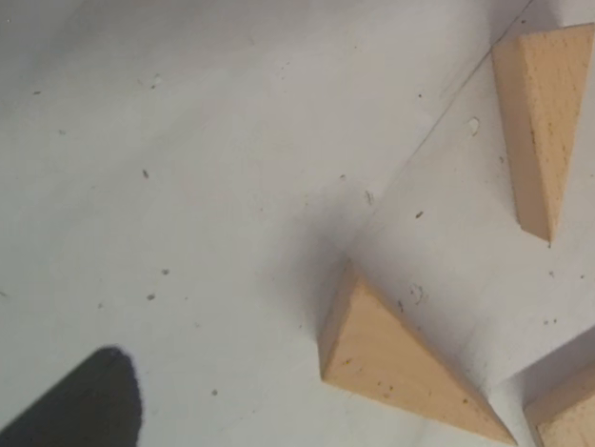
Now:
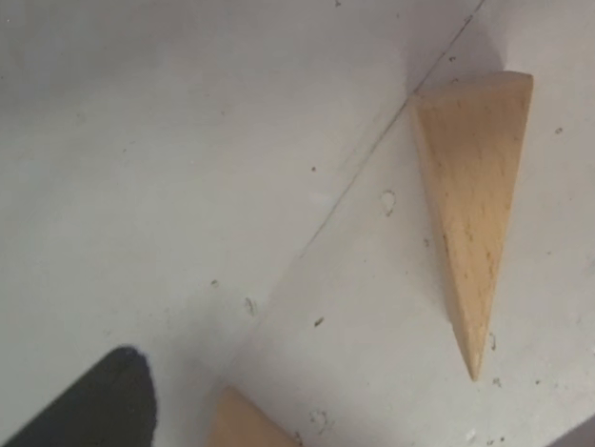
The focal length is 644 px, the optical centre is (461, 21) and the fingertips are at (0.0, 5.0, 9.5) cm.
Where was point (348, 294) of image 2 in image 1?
[441, 195]
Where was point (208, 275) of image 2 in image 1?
[338, 171]
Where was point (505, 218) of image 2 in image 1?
[575, 124]
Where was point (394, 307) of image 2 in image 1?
[475, 208]
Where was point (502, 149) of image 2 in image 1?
[574, 74]
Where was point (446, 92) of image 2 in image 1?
[531, 33]
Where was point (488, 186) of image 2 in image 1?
[564, 100]
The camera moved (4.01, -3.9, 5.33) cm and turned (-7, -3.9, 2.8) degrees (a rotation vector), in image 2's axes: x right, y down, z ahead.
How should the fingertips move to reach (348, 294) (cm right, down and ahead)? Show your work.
Same point in image 1: (441, 195)
Lens distortion: small
Without the rotation = (441, 195) rotated by (7, 3.9, -2.8) degrees = (491, 113)
Shift in y = 113 − 294 = -181 px
Pixels from centre = 113 − 21 = 92 px
Depth = (focal length × move down − pixels from centre × move ahead) ÷ shift = (644 × (-3.9) − 92 × 5.33) ÷ (-181) = (-2511.6 − 490.36) ÷ (-181) = -3001.96 ÷ (-181) = 16.6 cm
Right of the camera ≈ -2.9 cm
Down from the camera ≈ 6.6 cm
Offset = (right, down, depth) − fingertips = (-2.9, 6.6, 16.6) − (0.0, 5.0, 9.5) = (-2.9, 1.6, 7.1) cm
Is that point where the fingertips would close? no
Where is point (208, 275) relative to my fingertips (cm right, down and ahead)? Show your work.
Same point in image 1: (338, 171)
Lens distortion: small
Without the rotation = (338, 171) rotated by (7, 3.9, -2.8) degrees = (390, 93)
Shift in x = 390 − 208 = 182 px
Pixels from centre = 390 − 461 = -71 px
Depth = (focal length × move right − pixels from centre × move ahead) ÷ shift = (644 × 4.01 − (-71) × 5.33) ÷ 182 = (2582.44 − (-378.43)) ÷ 182 = 2960.87 ÷ 182 = 16.3 cm
Right of the camera ≈ -6.4 cm
Down from the camera ≈ 6.0 cm
Offset = (right, down, depth) − fingertips = (-6.4, 6.0, 16.3) − (0.0, 5.0, 9.5) = (-6.4, 1.0, 6.8) cm
Is that point where the fingertips would close? no
